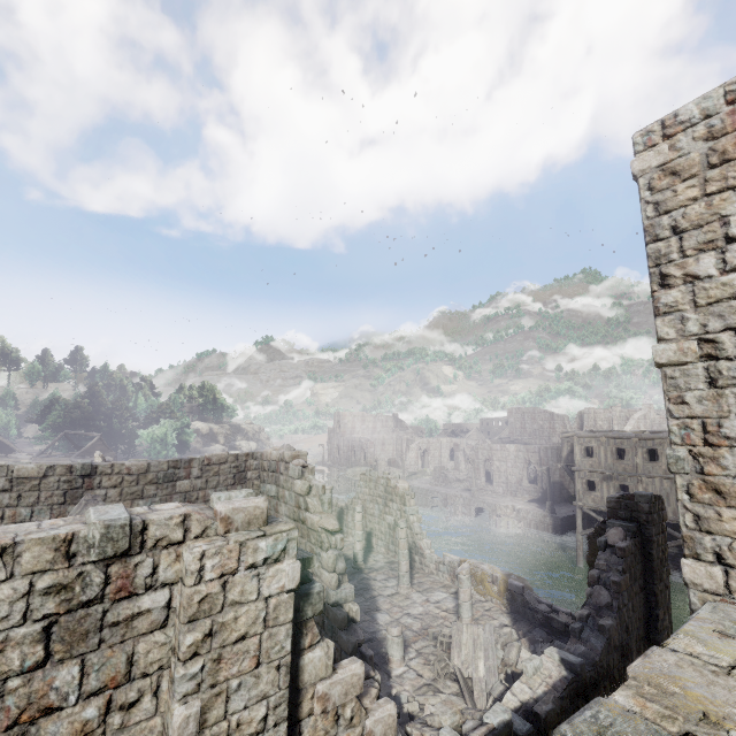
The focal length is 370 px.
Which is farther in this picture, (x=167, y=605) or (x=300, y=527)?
(x=300, y=527)

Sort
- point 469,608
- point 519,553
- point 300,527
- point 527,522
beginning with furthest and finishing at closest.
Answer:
point 527,522, point 519,553, point 469,608, point 300,527

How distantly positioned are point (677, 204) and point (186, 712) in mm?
8114

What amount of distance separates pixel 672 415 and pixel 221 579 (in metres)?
5.75

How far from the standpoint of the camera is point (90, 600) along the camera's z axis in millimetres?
3617

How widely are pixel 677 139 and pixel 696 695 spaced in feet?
19.4

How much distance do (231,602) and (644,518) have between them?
44.8ft

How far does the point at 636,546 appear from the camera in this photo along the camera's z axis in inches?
466

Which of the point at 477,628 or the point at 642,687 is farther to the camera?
the point at 477,628

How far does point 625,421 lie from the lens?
63.9 meters

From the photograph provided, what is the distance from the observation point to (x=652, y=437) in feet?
88.8

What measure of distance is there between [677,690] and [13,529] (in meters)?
5.83

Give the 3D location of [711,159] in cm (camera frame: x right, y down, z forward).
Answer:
(418, -254, 448)

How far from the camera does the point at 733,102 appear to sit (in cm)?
436

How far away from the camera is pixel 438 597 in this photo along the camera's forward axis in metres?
17.2

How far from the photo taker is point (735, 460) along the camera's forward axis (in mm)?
4129

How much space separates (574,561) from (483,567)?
18562 mm

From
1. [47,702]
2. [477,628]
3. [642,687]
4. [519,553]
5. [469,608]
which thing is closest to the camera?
[642,687]

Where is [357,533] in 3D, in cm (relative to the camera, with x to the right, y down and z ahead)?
(-61, 925, 2062)

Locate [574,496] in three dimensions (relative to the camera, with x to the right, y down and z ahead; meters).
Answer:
(25.45, 15.81, 45.38)

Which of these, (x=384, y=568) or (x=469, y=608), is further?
(x=384, y=568)

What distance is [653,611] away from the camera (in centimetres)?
1174

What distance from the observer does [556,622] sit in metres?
14.3
